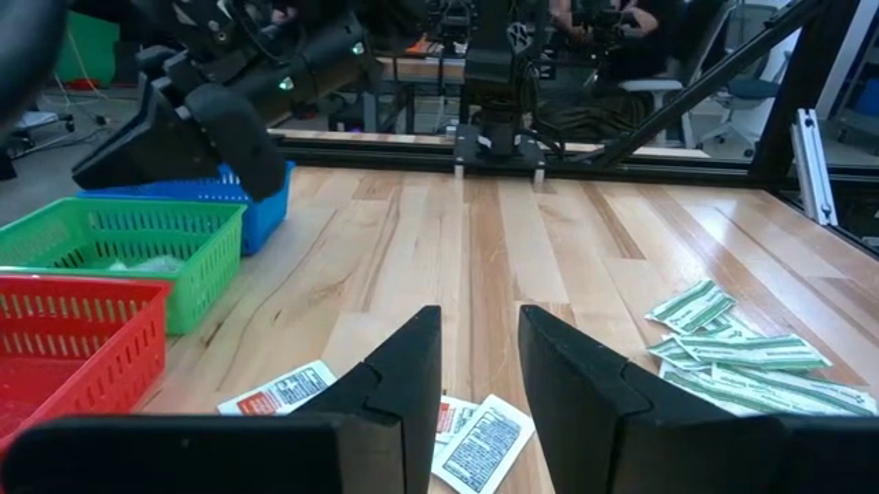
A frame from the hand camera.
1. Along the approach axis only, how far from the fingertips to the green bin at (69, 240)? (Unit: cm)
23.7 cm
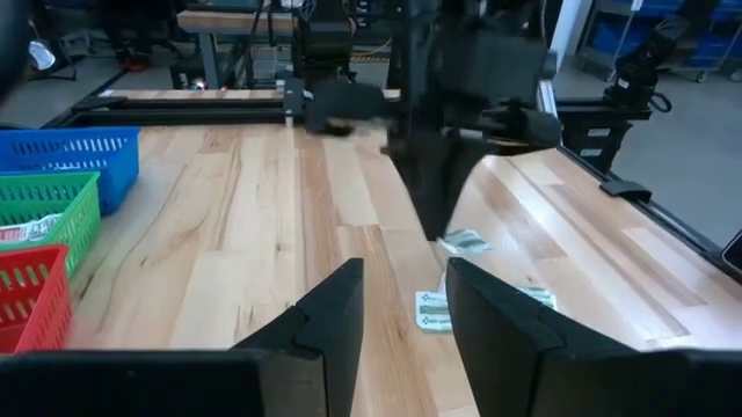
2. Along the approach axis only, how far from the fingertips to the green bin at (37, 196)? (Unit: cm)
22.7 cm
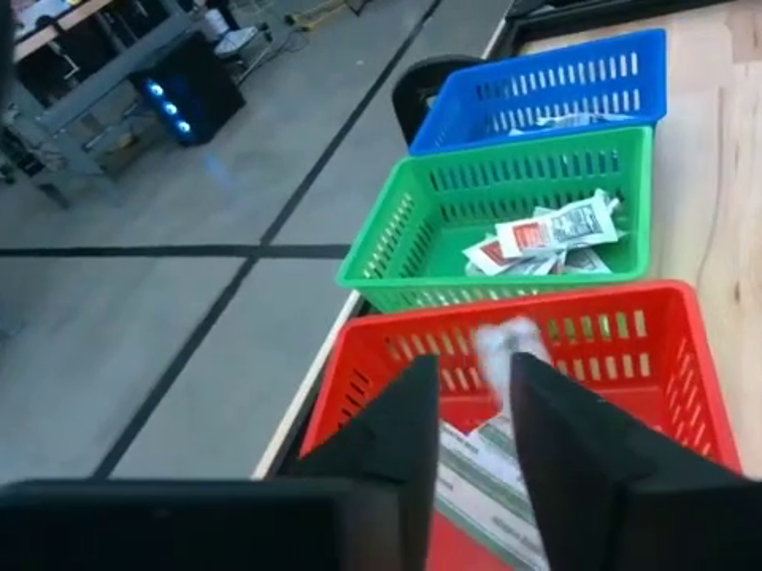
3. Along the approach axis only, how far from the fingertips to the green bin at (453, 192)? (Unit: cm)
24.1 cm
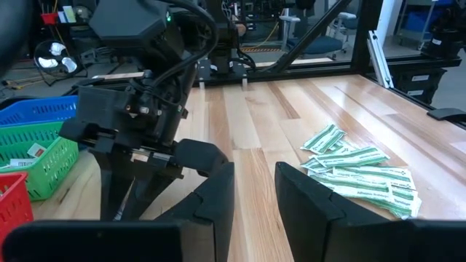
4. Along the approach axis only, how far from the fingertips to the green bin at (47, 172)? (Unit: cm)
14.0 cm
